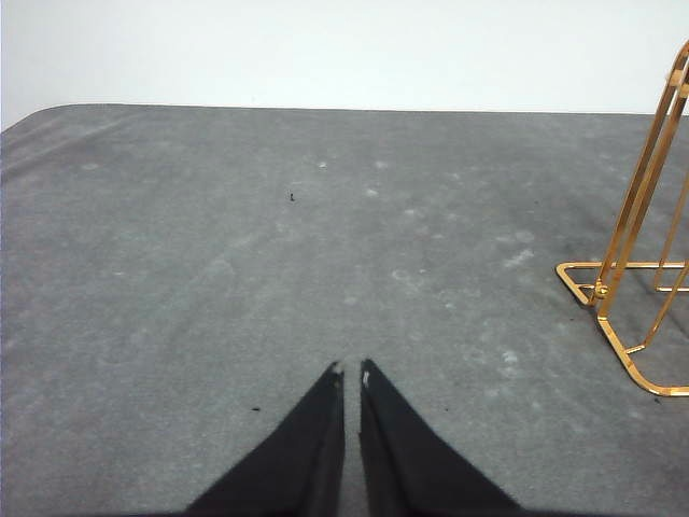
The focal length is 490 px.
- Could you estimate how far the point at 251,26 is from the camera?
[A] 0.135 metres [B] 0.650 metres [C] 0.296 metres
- [B]
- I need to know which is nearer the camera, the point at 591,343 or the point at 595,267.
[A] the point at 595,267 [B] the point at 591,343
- [B]
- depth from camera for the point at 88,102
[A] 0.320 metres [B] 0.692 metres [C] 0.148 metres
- [B]
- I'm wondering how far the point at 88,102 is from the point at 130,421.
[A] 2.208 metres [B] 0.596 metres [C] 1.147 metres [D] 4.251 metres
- [B]
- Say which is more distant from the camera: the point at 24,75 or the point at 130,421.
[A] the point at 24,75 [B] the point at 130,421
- [A]
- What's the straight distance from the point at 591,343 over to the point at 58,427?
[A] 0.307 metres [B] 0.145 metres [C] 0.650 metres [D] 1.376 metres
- [A]
